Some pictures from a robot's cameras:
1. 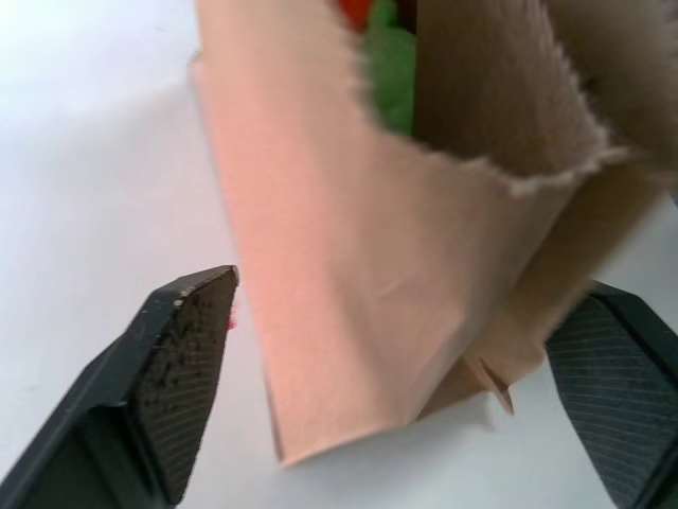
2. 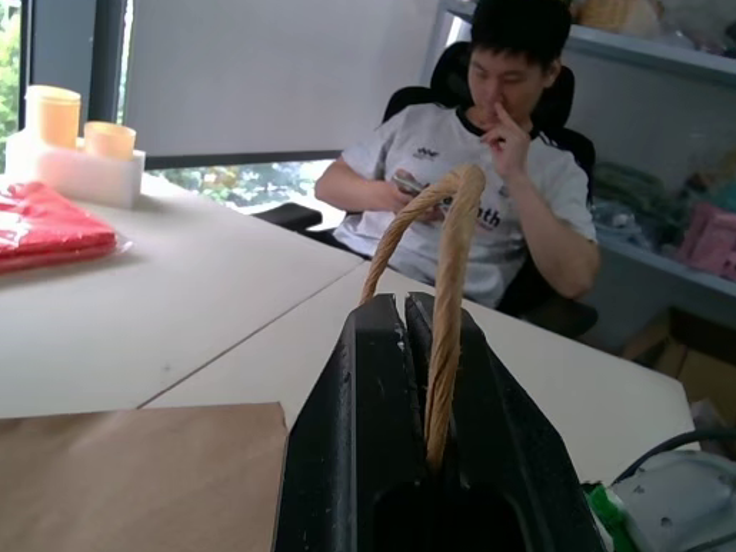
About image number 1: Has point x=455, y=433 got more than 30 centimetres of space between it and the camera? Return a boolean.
False
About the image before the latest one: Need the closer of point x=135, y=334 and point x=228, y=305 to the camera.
Between point x=135, y=334 and point x=228, y=305, the one that comes first in depth is point x=135, y=334.
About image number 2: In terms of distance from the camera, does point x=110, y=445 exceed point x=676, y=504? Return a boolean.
True
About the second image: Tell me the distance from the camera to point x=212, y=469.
From the lens, point x=212, y=469 is about 33 centimetres away.
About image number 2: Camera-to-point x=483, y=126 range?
Measured from the camera, point x=483, y=126 is 109 centimetres away.
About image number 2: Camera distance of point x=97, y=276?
The distance from the camera to point x=97, y=276 is 52 centimetres.
